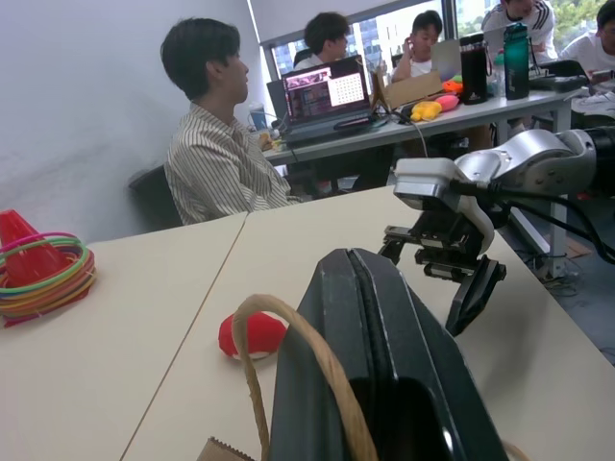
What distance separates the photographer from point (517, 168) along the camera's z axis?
0.311 meters

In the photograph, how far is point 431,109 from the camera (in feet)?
3.445

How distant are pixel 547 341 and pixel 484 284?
102mm

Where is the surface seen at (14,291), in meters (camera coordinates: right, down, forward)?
(-0.461, 0.094, 0.587)

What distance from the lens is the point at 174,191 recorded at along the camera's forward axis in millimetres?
945

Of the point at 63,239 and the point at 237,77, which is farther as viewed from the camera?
the point at 237,77

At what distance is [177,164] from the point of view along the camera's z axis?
2.997ft

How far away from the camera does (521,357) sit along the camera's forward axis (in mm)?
315

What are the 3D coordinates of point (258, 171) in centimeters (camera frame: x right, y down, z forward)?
(-12.9, -15.8, 99.5)

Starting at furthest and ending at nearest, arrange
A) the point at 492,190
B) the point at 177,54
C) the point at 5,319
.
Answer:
the point at 177,54 > the point at 5,319 > the point at 492,190

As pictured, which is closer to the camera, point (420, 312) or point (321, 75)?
point (420, 312)

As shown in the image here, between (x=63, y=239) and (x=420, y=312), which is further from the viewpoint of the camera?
(x=63, y=239)

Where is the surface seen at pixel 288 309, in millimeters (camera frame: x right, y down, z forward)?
(-3, 14, 68)

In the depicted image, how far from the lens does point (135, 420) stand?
13.77 inches

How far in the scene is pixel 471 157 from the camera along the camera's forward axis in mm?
327

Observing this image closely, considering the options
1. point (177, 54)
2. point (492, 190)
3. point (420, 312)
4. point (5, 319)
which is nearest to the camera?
point (420, 312)

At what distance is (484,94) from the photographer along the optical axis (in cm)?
107.1

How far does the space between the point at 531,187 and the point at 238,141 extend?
0.787 metres

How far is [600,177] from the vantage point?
31.5 centimetres

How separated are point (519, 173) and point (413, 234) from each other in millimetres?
100

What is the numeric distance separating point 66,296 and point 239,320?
0.632 metres

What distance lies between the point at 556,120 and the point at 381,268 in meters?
1.175

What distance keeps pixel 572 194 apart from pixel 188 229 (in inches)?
28.50
